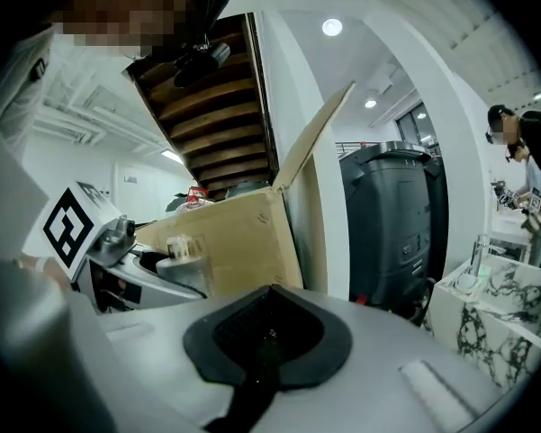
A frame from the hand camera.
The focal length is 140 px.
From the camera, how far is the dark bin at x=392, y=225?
0.485m
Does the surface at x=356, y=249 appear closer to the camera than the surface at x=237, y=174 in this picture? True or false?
true
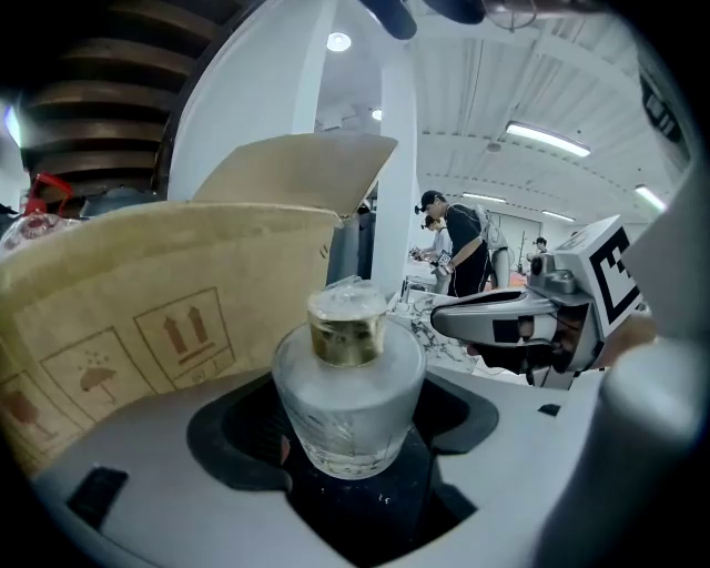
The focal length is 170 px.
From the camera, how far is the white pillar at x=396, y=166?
1.013m
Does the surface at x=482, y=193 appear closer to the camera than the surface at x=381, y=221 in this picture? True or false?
false
